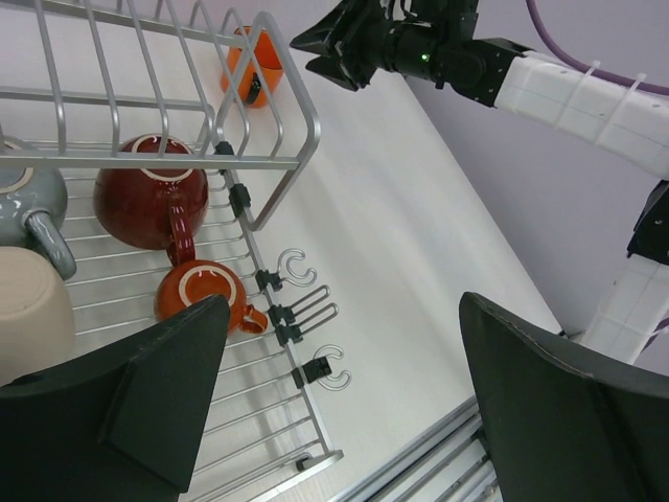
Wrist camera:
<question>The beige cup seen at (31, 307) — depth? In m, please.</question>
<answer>~0.251 m</answer>
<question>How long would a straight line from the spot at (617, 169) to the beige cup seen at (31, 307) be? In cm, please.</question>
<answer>~85.2 cm</answer>
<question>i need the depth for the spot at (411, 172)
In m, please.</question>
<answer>~0.787 m</answer>
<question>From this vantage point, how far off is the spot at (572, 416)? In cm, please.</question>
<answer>~7.5 cm</answer>
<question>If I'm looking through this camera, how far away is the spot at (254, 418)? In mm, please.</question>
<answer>~430 mm</answer>
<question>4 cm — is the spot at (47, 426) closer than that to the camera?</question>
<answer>no</answer>
